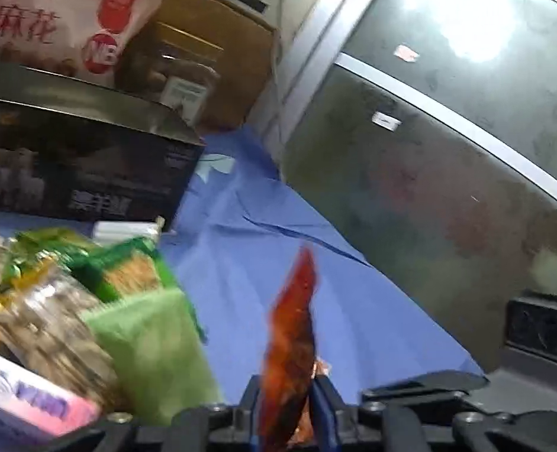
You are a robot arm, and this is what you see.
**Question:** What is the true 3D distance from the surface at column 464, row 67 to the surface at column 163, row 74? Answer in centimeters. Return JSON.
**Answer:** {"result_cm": 42.7}

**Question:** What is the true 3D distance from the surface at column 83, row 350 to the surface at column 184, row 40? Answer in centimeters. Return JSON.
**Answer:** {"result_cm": 38.4}

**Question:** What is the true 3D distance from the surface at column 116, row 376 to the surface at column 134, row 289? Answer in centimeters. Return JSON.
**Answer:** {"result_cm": 5.7}

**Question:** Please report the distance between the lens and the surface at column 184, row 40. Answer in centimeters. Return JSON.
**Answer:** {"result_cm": 45.7}

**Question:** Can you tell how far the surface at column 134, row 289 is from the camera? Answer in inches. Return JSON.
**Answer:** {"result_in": 8.8}

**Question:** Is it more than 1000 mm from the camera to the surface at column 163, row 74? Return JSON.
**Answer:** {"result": false}

